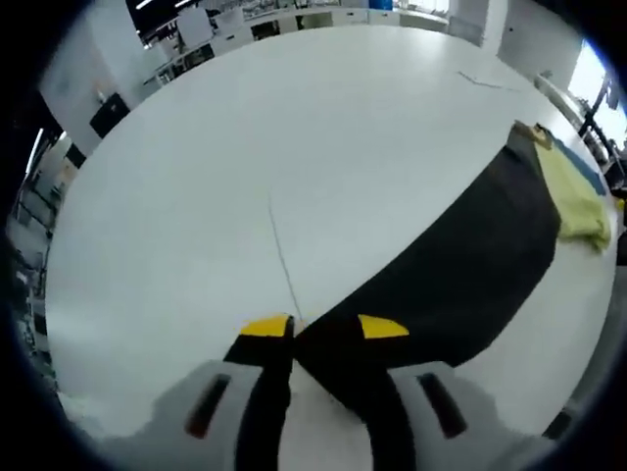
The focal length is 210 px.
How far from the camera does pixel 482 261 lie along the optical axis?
129 millimetres

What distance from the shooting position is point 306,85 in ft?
0.869

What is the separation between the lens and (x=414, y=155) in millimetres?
185

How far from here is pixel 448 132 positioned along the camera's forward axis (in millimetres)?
197

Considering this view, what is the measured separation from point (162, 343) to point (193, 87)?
0.566 meters

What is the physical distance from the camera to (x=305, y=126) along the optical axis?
0.713ft

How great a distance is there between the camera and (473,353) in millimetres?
102

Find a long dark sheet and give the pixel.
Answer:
(460, 255)

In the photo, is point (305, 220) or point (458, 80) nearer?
point (305, 220)

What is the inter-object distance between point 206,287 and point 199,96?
41.6 centimetres

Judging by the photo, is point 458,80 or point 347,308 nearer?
point 347,308

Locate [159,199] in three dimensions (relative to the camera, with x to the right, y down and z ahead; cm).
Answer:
(-20.8, -3.9, 20.2)

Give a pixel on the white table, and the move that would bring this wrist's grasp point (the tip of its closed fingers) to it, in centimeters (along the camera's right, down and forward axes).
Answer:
[245,128], offset (-9.7, -18.2, 10.7)

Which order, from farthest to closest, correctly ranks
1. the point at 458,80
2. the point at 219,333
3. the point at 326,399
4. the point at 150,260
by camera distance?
1. the point at 458,80
2. the point at 150,260
3. the point at 219,333
4. the point at 326,399

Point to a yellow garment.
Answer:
[578,196]

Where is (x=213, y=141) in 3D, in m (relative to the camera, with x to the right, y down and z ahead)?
(-0.146, -0.118, 0.230)

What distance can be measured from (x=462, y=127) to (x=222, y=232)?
311 mm

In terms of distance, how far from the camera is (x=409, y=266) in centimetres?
13.8

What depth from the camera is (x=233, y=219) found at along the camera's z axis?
0.573 feet

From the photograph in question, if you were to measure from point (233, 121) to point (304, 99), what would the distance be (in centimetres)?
10.4
